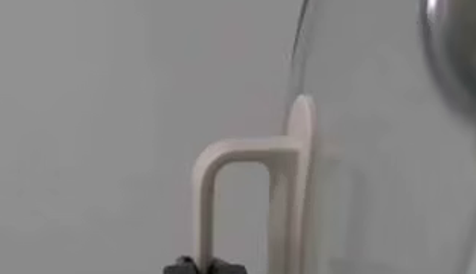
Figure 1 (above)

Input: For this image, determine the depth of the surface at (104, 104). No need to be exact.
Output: It's about 58 cm away.
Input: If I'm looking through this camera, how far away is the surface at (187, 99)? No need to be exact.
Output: Estimated at 59 cm.
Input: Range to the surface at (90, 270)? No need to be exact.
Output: 63 cm or so.
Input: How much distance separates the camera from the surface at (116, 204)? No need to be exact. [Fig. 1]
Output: 61 cm, roughly.
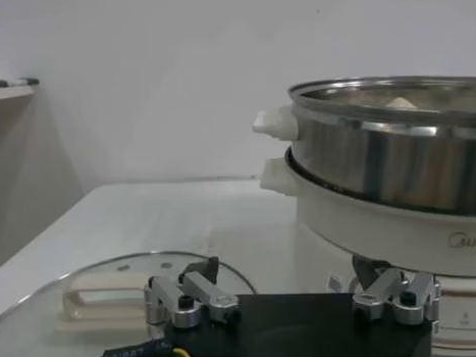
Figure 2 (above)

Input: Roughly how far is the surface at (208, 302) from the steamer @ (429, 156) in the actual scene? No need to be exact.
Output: About 17 cm, straight-line.
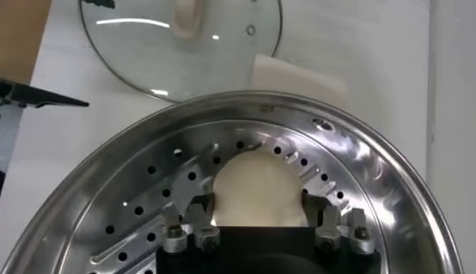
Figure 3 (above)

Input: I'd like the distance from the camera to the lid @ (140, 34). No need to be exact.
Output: Roughly 39 cm.
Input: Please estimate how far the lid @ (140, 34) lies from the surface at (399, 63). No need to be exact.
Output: It comes to 42 cm.
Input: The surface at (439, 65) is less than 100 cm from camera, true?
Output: Yes.
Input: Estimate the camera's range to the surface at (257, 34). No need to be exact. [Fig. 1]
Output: It's 59 cm away.
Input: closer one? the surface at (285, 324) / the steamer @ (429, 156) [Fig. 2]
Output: The surface at (285, 324) sits closer.
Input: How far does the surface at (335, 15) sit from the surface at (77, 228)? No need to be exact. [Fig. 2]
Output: It's about 58 cm.
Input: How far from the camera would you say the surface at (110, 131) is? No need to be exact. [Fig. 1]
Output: Maybe 59 cm.
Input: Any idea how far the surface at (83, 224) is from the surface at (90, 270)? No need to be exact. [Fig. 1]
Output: That's roughly 6 cm.
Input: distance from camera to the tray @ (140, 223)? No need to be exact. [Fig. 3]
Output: 23 cm, roughly.
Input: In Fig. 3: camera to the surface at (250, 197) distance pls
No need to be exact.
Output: Roughly 23 cm from the viewpoint.
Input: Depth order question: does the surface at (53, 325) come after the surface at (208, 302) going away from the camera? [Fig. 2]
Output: Yes.
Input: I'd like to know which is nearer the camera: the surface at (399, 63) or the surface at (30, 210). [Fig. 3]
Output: The surface at (30, 210), I think.
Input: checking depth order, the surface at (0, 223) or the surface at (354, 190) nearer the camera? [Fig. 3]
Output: the surface at (354, 190)
